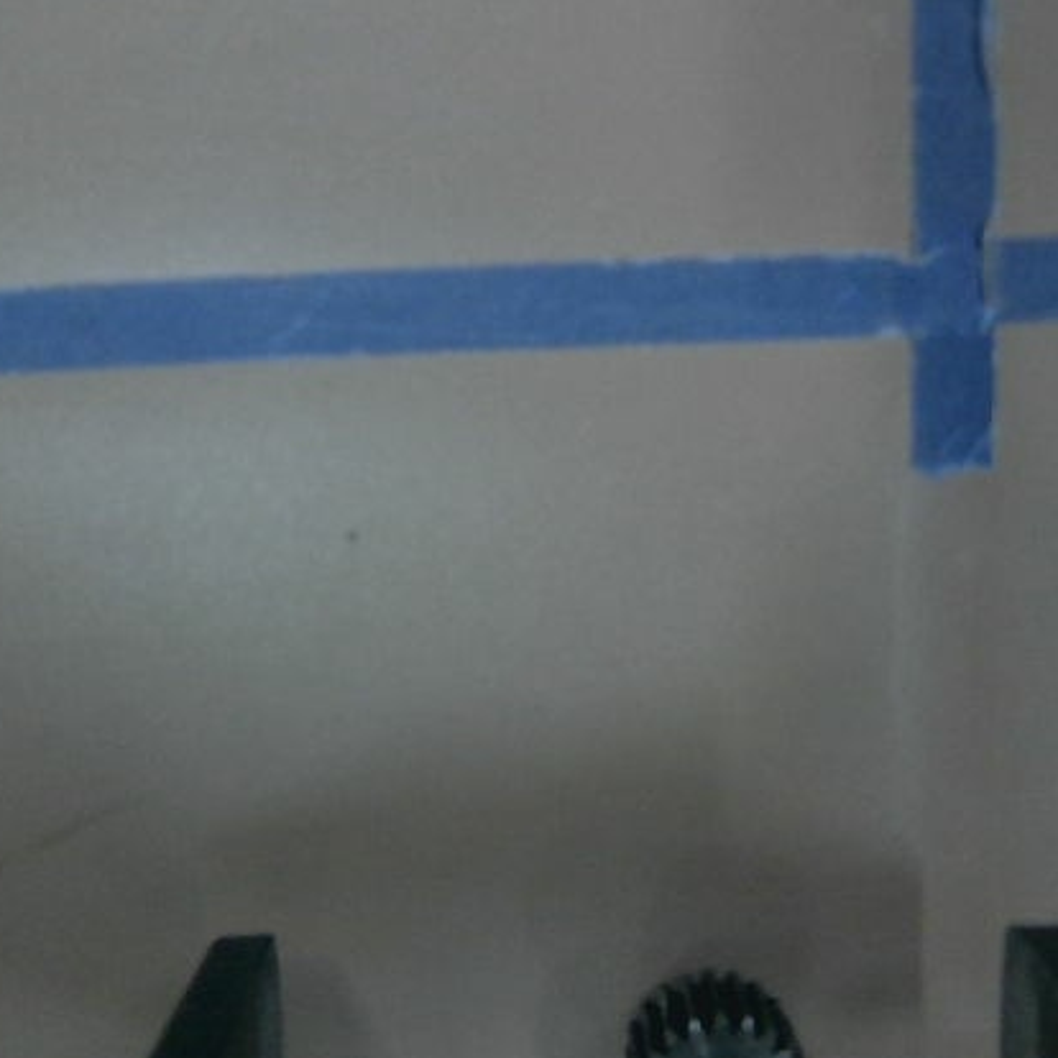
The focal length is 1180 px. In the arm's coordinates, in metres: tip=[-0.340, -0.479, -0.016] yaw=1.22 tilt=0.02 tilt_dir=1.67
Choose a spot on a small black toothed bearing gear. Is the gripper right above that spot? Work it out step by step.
Small black toothed bearing gear: at (714, 1054)
Going straight down, the gripper lands at: (632, 953)
Error right in the image ≈ 0.010 m
Error up in the image ≈ -0.006 m
Image right, in the arm's axes = (cos(yaw), sin(yaw)) = (cos(1.22), sin(1.22)) = (0.344, 0.939)
Image up, in the arm's axes = (-sin(yaw), cos(yaw)) = (-0.939, 0.344)
Move = error right × image right + error up × image up = 0.010 × (0.344, 0.939) + (-0.006) × (-0.939, 0.344) = (0.009, 0.007) m
Goal = tip + move = (-0.340, -0.479) + (0.009, 0.007) = (-0.331, -0.472) m
Length of the move = √(0.009² + 0.007²) = 0.011 m
Lined up (within 0.02 m)? 0.011 < 0.02, so yes
